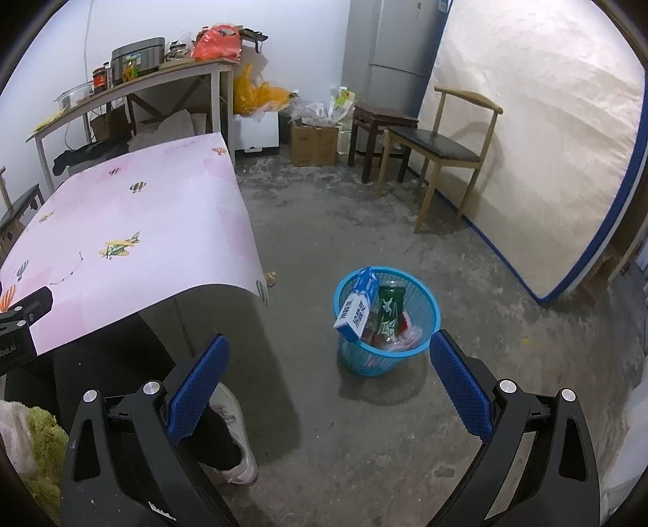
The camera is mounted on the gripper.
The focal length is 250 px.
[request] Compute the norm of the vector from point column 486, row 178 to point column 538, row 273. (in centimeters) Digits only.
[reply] 55.0
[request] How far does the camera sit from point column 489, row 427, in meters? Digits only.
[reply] 0.054
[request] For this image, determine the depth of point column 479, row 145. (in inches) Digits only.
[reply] 41.0
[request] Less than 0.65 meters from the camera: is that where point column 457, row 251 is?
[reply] no
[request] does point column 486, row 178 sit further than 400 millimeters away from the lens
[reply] yes
